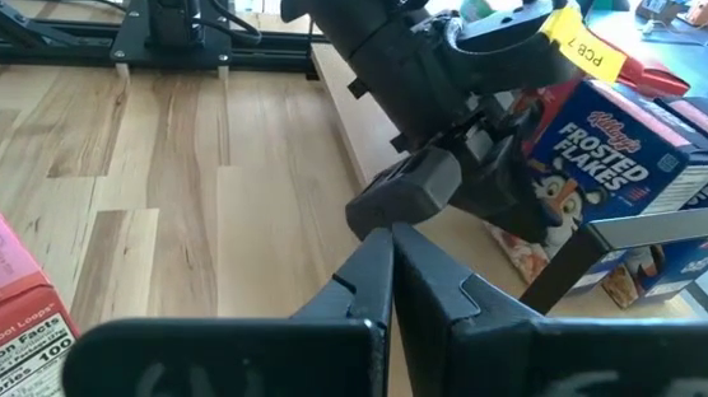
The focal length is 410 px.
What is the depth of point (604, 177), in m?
0.22
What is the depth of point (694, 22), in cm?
396.8
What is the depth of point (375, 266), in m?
0.08
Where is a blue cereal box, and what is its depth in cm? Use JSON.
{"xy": [622, 162], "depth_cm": 21.2}
